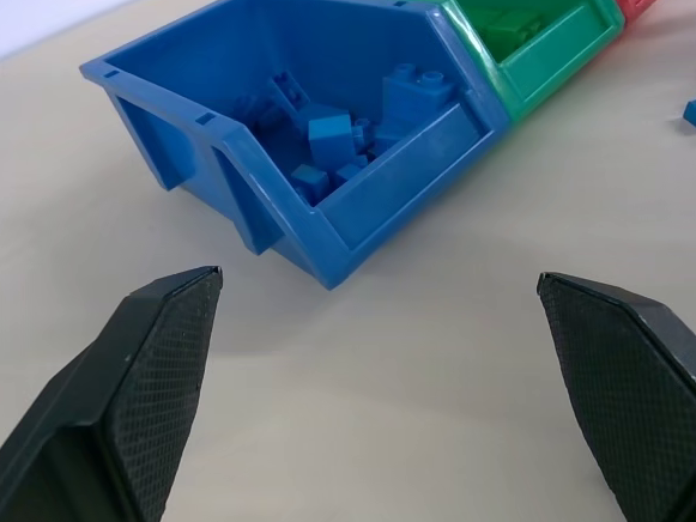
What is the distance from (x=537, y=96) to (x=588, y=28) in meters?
0.068

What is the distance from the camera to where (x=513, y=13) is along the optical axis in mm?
294

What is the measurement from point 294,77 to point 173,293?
0.835ft

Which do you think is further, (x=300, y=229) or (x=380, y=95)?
(x=380, y=95)

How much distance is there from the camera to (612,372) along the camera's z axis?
0.248ft

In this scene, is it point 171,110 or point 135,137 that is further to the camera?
point 135,137

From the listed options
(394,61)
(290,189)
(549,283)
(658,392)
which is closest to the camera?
(658,392)

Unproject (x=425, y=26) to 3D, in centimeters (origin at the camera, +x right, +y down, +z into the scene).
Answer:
(3.5, -10.6, 21.1)

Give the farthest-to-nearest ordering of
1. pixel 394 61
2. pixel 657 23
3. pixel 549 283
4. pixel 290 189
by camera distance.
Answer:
pixel 657 23 > pixel 394 61 > pixel 290 189 > pixel 549 283

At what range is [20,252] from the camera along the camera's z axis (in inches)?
10.86

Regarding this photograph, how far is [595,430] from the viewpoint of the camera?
8.0 cm

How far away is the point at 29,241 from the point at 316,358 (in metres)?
0.211

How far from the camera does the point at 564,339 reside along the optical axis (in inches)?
3.62

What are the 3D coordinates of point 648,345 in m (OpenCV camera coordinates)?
(0.044, 0.012, 0.068)

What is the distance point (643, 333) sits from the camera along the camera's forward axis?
0.229ft

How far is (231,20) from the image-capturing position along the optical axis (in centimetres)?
27.3

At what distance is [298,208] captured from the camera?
177 mm

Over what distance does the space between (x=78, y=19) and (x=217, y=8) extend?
0.443 m

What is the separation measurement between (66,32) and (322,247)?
61.0cm

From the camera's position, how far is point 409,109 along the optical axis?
0.738ft

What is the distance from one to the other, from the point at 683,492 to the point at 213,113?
17.5 centimetres

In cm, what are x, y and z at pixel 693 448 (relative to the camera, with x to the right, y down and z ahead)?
(4.4, 2.4, 6.0)

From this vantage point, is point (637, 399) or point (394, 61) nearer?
point (637, 399)
